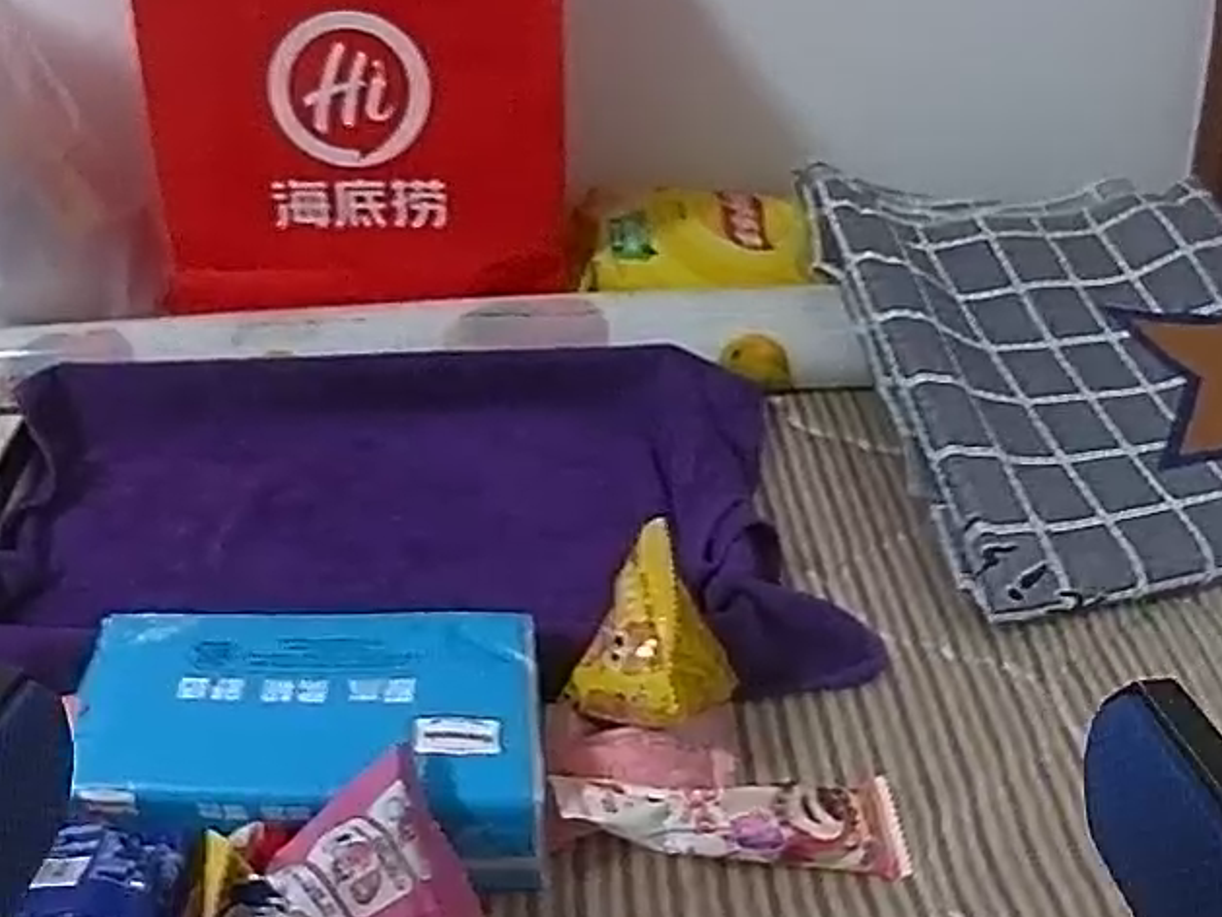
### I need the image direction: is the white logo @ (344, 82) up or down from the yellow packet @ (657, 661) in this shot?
up

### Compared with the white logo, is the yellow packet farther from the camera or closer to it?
closer

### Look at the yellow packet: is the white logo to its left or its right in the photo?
left

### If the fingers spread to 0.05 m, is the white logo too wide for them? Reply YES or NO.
YES

